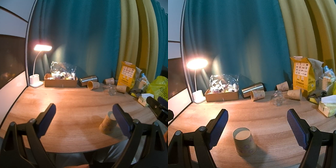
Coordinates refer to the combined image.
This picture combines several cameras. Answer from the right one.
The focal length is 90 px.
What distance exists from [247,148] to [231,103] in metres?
0.409

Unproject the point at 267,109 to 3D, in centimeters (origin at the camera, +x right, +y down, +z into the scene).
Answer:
(8.7, 14.0, 49.4)

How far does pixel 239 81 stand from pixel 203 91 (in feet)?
1.096

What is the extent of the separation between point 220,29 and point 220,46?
138 millimetres

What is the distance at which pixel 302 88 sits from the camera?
1.750ft

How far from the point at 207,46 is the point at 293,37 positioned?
2.216 ft

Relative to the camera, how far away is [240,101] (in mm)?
624

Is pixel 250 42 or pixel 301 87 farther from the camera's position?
pixel 250 42

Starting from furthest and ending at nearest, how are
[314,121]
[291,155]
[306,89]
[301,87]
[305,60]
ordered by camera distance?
[301,87]
[306,89]
[305,60]
[314,121]
[291,155]

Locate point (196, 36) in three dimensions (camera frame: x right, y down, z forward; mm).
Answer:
(-452, -374, 570)

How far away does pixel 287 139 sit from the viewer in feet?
0.899

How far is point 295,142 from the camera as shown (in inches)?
9.81

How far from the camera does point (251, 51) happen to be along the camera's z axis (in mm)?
662

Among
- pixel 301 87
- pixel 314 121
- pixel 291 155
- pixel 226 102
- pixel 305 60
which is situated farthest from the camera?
pixel 226 102

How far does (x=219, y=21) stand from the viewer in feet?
1.848

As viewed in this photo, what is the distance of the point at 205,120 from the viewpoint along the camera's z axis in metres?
0.435

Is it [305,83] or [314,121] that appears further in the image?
[305,83]

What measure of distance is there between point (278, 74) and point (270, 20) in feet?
1.412

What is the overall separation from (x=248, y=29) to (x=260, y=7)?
0.700 ft

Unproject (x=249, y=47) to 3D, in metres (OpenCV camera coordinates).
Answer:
(-0.024, -0.267, 0.651)

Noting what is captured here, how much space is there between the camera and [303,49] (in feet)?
2.004

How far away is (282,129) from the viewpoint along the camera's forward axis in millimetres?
328

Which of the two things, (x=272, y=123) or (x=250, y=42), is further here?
(x=250, y=42)
